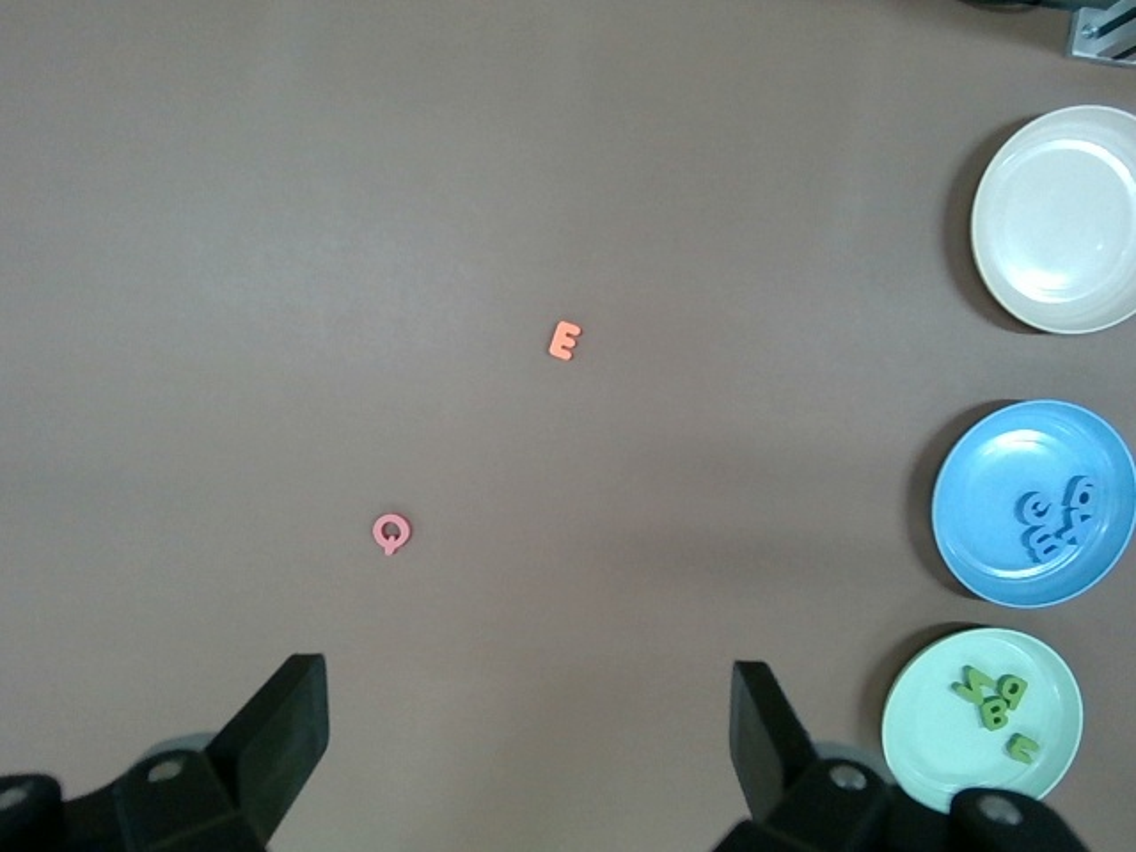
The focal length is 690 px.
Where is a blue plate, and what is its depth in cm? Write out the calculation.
Pixel: (986, 489)
Opposite edges: (1033, 402), (1033, 607)
Apparent size = 607 - 402 = 205 px
Real size ~ 19.6 cm
Depth = focal length * real size / apparent size = 690 * 19.6 / 205 = 66.0 cm
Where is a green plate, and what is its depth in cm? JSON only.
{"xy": [932, 728], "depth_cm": 67.6}
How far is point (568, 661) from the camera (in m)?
0.660
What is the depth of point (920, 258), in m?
0.632
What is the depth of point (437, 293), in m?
0.619
